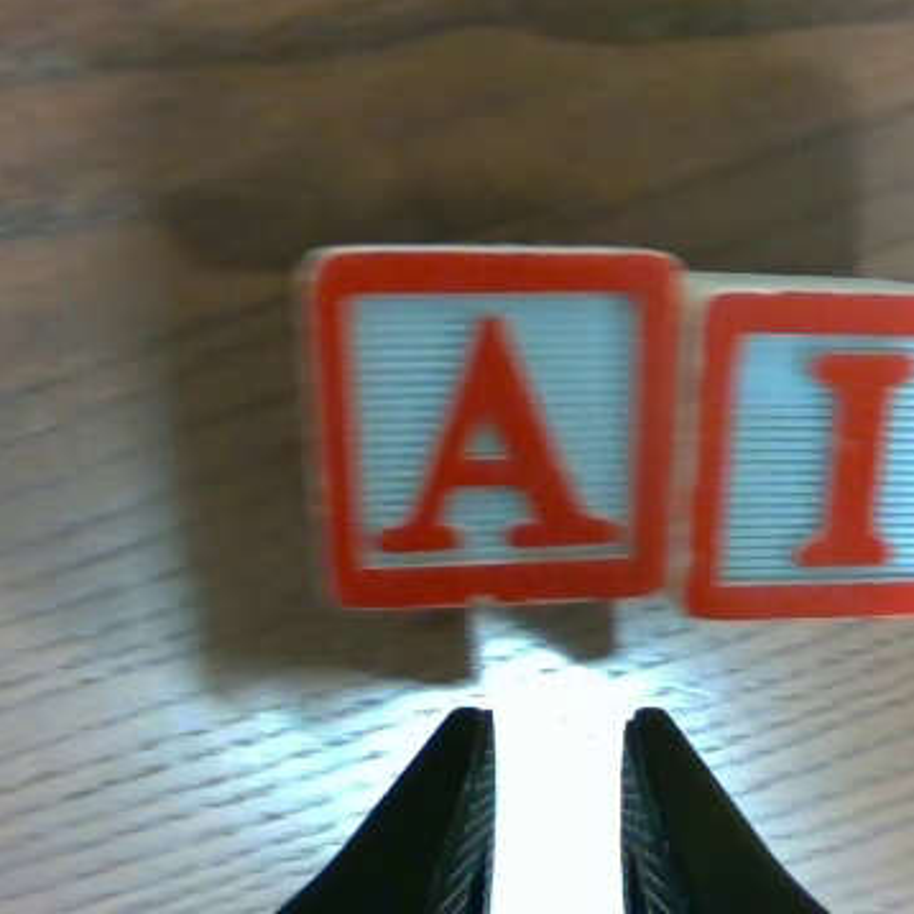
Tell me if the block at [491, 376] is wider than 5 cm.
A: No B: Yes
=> A
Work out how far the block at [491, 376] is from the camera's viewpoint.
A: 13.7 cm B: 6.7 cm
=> B
